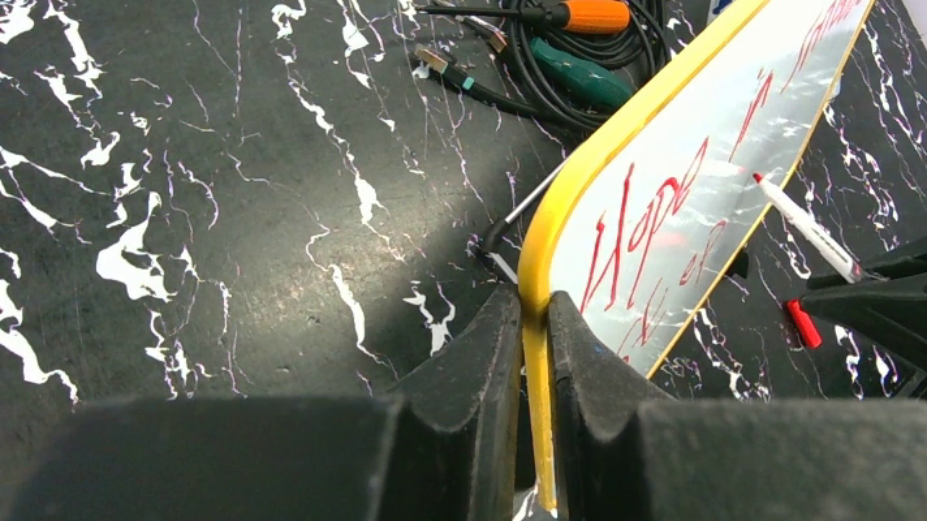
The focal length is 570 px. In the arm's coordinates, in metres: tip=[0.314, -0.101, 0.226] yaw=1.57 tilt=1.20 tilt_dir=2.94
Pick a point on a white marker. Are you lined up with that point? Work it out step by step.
White marker: at (837, 257)
Spot straight below the gripper: (375, 347)
Offset right in the picture: about 0.224 m
Offset up in the picture: about 0.048 m
Picture right, in the arm's axes = (cos(yaw), sin(yaw)) = (cos(1.57), sin(1.57)) = (0.001, 1.000)
Picture up, in the arm's axes = (-sin(yaw), cos(yaw)) = (-1.000, 0.001)
Move = offset right * picture right + offset up * picture up = 0.224 * (0.001, 1.000) + 0.048 * (-1.000, 0.001) = (-0.048, 0.224) m
Target = tip + move = (0.314, -0.101) + (-0.048, 0.224) = (0.266, 0.123) m
Length of the move = sqrt((-0.048)^2 + 0.224^2) = 0.229 m
Lined up (within 0.02 m)? 0.229 >= 0.02, so no
